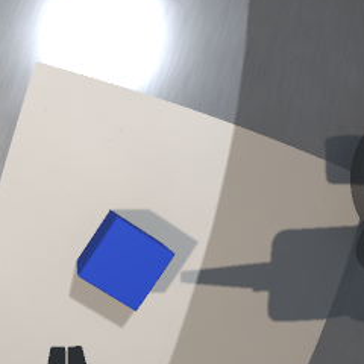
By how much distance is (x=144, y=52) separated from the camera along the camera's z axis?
271 mm

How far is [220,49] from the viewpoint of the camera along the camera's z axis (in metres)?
0.284

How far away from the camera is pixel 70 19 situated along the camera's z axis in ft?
0.844

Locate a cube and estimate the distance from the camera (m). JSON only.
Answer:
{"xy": [123, 261], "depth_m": 0.230}

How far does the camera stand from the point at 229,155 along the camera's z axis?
0.285 m

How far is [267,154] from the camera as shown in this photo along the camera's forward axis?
0.959 feet
